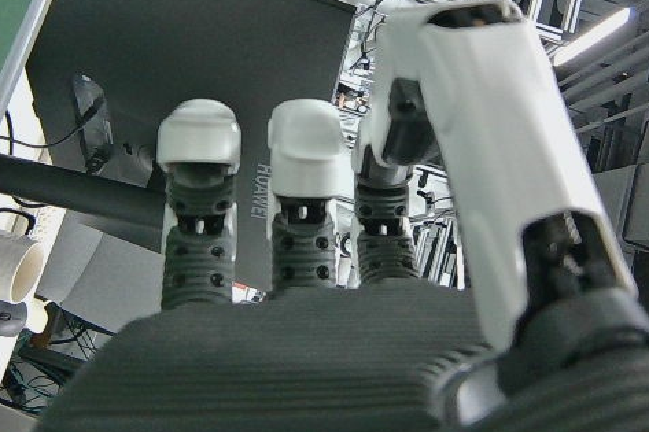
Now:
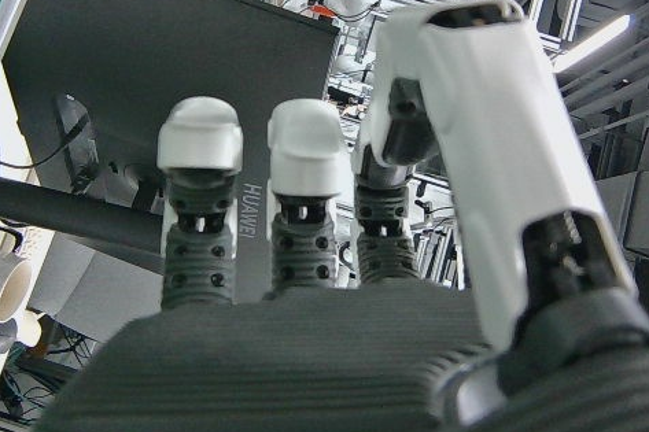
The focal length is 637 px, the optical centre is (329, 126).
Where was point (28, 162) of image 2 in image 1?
[41, 142]
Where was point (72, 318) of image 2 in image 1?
[78, 304]
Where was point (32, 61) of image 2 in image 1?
[50, 42]
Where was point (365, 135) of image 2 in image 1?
moved
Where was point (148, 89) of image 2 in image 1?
[165, 69]
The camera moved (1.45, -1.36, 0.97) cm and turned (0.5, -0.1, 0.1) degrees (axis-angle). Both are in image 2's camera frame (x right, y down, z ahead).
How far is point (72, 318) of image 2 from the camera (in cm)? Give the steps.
In image 1: (78, 304)
Lens distortion: small
Corrected for the turn = (78, 304) rotated by (-0.5, 0.1, -0.1) degrees = (79, 310)
Disparity in y = 310 - 318 = -8 px, too small to triangulate
Estimated depth ~ 162.0 cm
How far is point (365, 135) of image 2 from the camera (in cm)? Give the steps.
In image 1: it moved, so can't triangulate
Estimated depth ~ 16.3 cm
